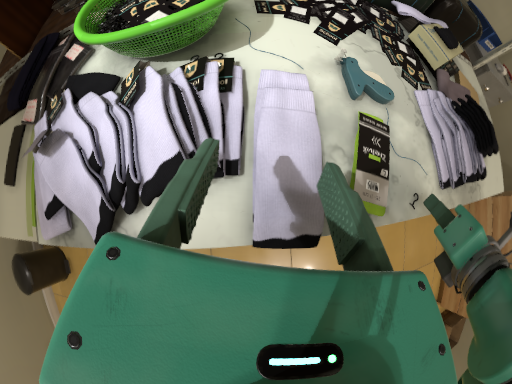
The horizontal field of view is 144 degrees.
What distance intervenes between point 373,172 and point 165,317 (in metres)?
0.306

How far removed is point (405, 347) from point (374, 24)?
0.566 m

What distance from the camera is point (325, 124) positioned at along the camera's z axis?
0.278 m

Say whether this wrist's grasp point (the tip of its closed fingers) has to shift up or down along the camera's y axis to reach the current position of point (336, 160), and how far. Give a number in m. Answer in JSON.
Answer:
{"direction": "up", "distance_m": 0.022}

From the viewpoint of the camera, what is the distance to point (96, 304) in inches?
1.17

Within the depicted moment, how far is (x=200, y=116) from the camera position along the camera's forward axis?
8.67 inches

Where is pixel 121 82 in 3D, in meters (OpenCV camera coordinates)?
(-0.227, -0.185, 0.256)

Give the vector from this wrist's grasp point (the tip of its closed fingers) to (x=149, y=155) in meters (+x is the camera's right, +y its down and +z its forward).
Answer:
(-0.125, -0.016, 0.050)

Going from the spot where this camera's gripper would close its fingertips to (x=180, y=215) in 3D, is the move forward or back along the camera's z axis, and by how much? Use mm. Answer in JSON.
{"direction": "back", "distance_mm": 68}

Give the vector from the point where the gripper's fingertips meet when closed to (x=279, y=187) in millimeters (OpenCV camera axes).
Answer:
(17, 17, 102)

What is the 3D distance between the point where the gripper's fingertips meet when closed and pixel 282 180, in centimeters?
10.7

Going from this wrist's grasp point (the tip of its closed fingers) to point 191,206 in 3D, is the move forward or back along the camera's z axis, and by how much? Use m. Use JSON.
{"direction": "back", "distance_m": 0.061}

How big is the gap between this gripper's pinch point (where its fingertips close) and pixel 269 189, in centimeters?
10.4

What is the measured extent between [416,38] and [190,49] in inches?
19.44

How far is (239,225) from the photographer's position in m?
0.259

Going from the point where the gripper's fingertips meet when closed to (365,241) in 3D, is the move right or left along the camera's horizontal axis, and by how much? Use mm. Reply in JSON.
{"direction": "right", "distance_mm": 38}

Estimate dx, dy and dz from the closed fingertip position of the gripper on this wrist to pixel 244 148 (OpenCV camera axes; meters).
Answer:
(-0.026, -0.035, 0.121)

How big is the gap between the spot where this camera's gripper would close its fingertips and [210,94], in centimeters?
14.7

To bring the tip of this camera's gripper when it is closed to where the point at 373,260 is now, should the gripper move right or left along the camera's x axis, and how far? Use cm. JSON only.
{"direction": "right", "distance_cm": 3.8}

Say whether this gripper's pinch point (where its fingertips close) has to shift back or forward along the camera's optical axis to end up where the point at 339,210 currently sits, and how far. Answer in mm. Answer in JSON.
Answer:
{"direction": "back", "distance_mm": 38}
